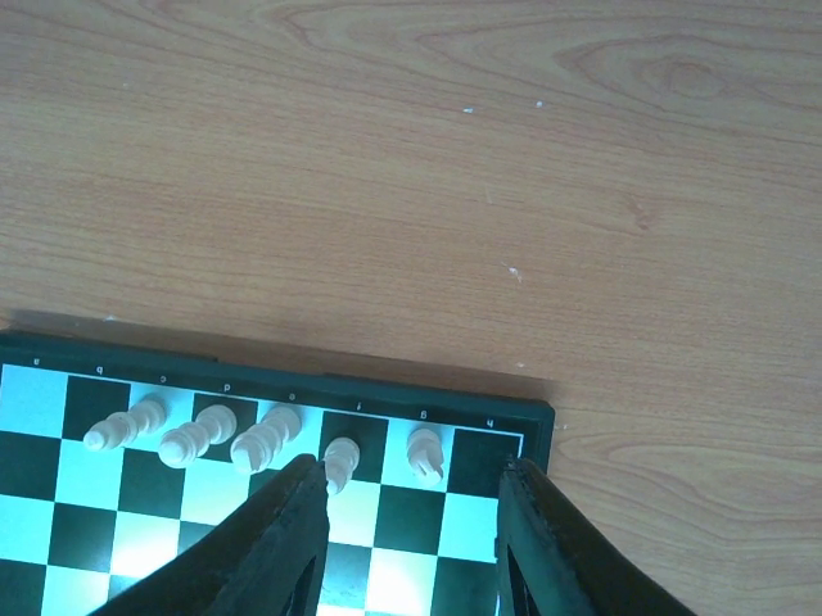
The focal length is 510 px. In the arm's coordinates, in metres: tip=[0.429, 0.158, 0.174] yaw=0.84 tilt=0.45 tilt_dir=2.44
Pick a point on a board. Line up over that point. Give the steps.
Board: at (93, 520)
Going straight down, the gripper lands at: (423, 373)
Error right in the image ≈ -0.161 m
Error up in the image ≈ -0.072 m
Image right, in the arm's axes = (cos(yaw), sin(yaw)) = (cos(0.84), sin(0.84)) = (0.667, 0.745)
Image up, in the arm's axes = (-sin(yaw), cos(yaw)) = (-0.745, 0.667)
Move = error right × image right + error up × image up = -0.161 × (0.667, 0.745) + (-0.072) × (-0.745, 0.667) = (-0.054, -0.168) m
Target = tip + move = (0.429, 0.158) + (-0.054, -0.168) = (0.375, -0.010) m
Length of the move = √((-0.054)² + (-0.168)²) = 0.176 m
Lined up before the move (within 0.02 m)? 0.176 ≥ 0.02, so no
